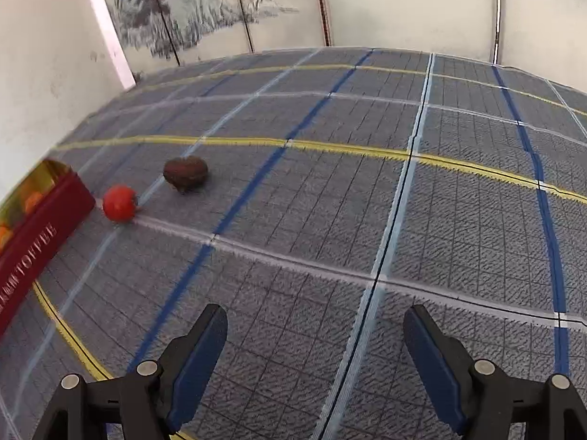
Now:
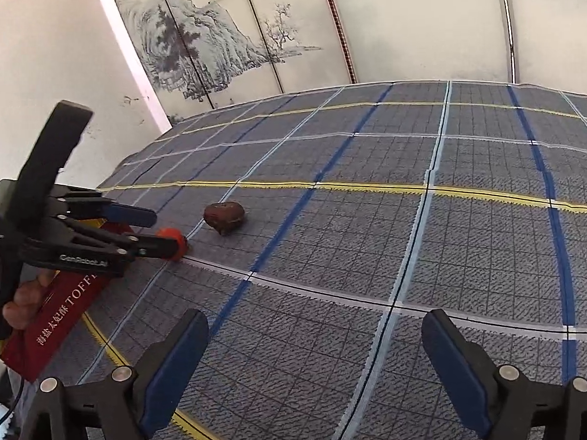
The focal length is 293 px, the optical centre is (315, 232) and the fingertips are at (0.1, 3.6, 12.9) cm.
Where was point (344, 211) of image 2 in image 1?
[319, 172]
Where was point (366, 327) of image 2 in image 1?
[347, 303]
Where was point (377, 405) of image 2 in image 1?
[362, 393]
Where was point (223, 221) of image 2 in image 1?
[184, 177]
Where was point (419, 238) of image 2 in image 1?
[402, 206]
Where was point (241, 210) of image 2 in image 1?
[204, 166]
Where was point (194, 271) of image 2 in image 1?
[150, 234]
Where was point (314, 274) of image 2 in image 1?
[285, 240]
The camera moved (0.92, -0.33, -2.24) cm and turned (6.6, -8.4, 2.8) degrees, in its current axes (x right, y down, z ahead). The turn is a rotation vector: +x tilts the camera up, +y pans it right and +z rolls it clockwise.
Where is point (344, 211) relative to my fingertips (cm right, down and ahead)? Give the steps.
Same point in image 1: (319, 172)
Lens distortion: small
Without the rotation = (319, 172) rotated by (-6.6, 8.4, -2.8) degrees = (360, 205)
Disparity in x = 360 − 344 = 16 px
Pixels from centre = 360 − 315 = 45 px
Depth = (focal length × move right − pixels from centre × move ahead) ÷ disparity = (293 × 0.92 − 45 × (-2.24)) ÷ 16 = (269.56 − (-100.8)) ÷ 16 = 370.36 ÷ 16 = 23.1 cm
Right of the camera = (x − centre x) × depth ÷ focal length = (344 − 315) × 23.1 ÷ 293 = 2.3 cm
Down from the camera = (y − centre y) × depth ÷ focal length = (211 − 232) × 23.1 ÷ 293 = -1.7 cm
Offset = (right, down, depth) − fingertips = (2.3, -1.7, 23.1) − (0.1, 3.6, 12.9) = (2.2, -5.3, 10.2) cm
Would the fingertips close on that exact spot? no
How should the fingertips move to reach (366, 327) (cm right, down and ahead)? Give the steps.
Same point in image 1: (347, 303)
Lens distortion: small
Without the rotation = (347, 303) rotated by (-6.6, 8.4, -2.8) degrees = (398, 340)
Disparity in x = 398 − 366 = 32 px
Pixels from centre = 398 − 315 = 83 px
Depth = (focal length × move right − pixels from centre × move ahead) ÷ disparity = (293 × 0.92 − 83 × (-2.24)) ÷ 32 = (269.56 − (-185.92)) ÷ 32 = 455.48 ÷ 32 = 14.2 cm
Right of the camera ≈ 2.6 cm
Down from the camera ≈ 4.8 cm
Offset = (right, down, depth) − fingertips = (2.6, 4.8, 14.2) − (0.1, 3.6, 12.9) = (2.5, 1.2, 1.3) cm
Would the fingertips close on that exact spot? maybe
